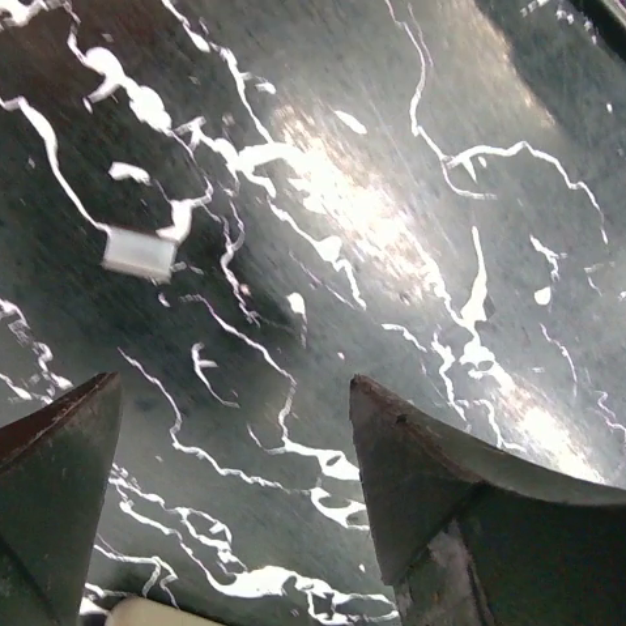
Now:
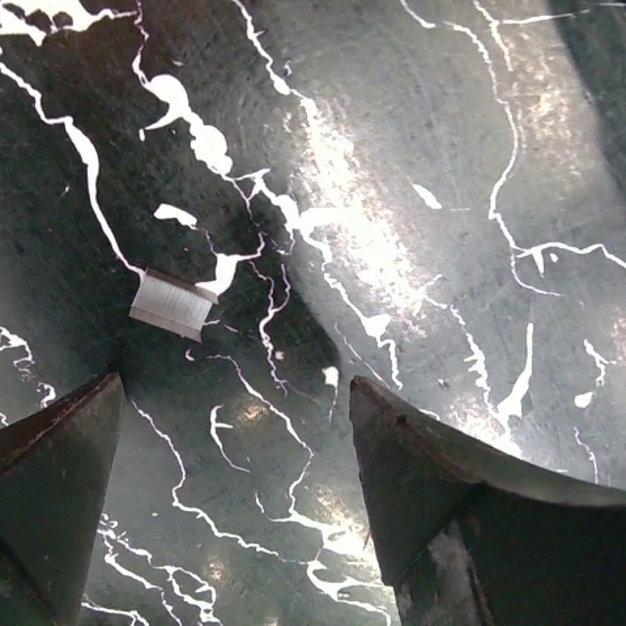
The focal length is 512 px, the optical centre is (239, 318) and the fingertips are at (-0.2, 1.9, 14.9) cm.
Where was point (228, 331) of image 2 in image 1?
[193, 271]
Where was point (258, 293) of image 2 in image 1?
[214, 232]
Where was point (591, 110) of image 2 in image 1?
[485, 19]
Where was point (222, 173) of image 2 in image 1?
[163, 127]
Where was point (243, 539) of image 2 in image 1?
[245, 473]
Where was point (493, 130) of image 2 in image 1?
[398, 51]
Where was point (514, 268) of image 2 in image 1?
[447, 177]
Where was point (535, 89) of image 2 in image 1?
[428, 7]
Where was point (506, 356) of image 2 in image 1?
[458, 262]
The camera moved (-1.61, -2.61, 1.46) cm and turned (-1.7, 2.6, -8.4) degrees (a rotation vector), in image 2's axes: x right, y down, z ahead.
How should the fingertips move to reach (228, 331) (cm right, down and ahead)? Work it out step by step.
Same point in image 1: (193, 271)
Lens distortion: small
Without the rotation = (193, 271) rotated by (1.7, -2.6, 8.4) degrees = (178, 247)
Shift in y = 247 − 331 = -84 px
Pixels from centre = 247 − 318 = -71 px
Depth = (focal length × move down − pixels from centre × move ahead) ÷ shift = (512 × (-2.61) − (-71) × 1.46) ÷ (-84) = (-1336.32 − (-103.66)) ÷ (-84) = -1232.66 ÷ (-84) = 14.7 cm
Right of the camera = (x − centre x) × depth ÷ focal length = (228 − 239) × 14.7 ÷ 512 = -0.3 cm
Down from the camera = (y − centre y) × depth ÷ focal length = (331 − 318) × 14.7 ÷ 512 = 0.4 cm
From the fingertips = (right, down, depth) − fingertips = (-0.3, 0.4, 14.7) − (-0.2, 1.9, 14.9) = (-0.1, -1.5, -0.2) cm
Between the fingers? maybe
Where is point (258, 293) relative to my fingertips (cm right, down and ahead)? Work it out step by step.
Same point in image 1: (214, 232)
Lens distortion: small
Without the rotation = (214, 232) rotated by (1.7, -2.6, 8.4) degrees = (205, 212)
Shift in y = 212 − 293 = -81 px
Pixels from centre = 212 − 318 = -106 px
Depth = (focal length × move down − pixels from centre × move ahead) ÷ shift = (512 × (-2.61) − (-106) × 1.46) ÷ (-81) = (-1336.32 − (-154.76)) ÷ (-81) = -1181.56 ÷ (-81) = 14.6 cm
Right of the camera = (x − centre x) × depth ÷ focal length = (258 − 239) × 14.6 ÷ 512 = 0.5 cm
Down from the camera = (y − centre y) × depth ÷ focal length = (293 − 318) × 14.6 ÷ 512 = -0.7 cm
From the fingertips = (right, down, depth) − fingertips = (0.5, -0.7, 14.6) − (-0.2, 1.9, 14.9) = (0.7, -2.6, -0.3) cm
Between the fingers? no
